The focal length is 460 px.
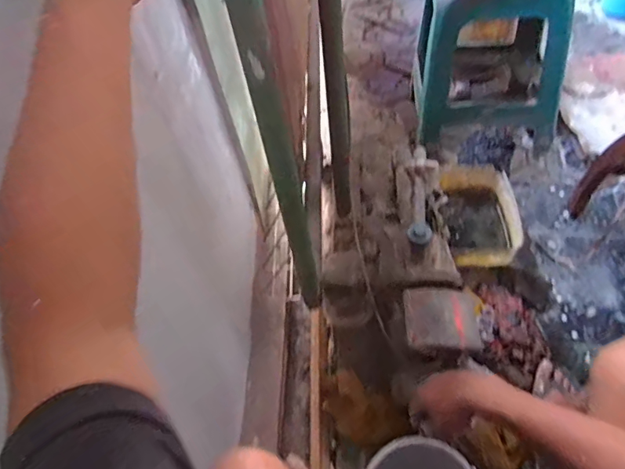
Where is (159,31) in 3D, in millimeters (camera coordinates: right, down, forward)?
(-214, -285, 659)

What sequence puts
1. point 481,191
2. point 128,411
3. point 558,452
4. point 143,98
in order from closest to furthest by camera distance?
1. point 128,411
2. point 558,452
3. point 143,98
4. point 481,191

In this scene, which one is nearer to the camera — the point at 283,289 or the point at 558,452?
the point at 558,452

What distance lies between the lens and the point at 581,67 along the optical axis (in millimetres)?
1643

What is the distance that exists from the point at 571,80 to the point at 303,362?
1.386 metres

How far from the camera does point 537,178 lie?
1.310 meters

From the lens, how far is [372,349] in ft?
3.513

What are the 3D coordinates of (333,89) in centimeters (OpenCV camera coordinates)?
(4.5, -30.5, 97.0)

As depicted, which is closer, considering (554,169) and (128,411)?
(128,411)

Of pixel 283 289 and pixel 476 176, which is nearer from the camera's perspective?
pixel 283 289

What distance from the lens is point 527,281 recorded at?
3.569 ft

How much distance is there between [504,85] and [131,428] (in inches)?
66.93

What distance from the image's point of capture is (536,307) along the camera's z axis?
1.055m

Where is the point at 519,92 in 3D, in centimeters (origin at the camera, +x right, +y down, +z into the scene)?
(73.3, -50.3, 158.7)

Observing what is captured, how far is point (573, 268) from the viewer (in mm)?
1099

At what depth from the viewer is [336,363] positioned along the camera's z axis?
41.36 inches

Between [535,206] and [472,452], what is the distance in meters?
0.690

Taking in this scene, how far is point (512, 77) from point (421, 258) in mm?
1007

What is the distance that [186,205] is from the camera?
28.10 inches

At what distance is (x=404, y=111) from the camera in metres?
1.547

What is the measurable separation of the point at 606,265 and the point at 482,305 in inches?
14.87

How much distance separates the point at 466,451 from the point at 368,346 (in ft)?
1.014

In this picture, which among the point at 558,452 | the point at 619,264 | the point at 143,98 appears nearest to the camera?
the point at 558,452
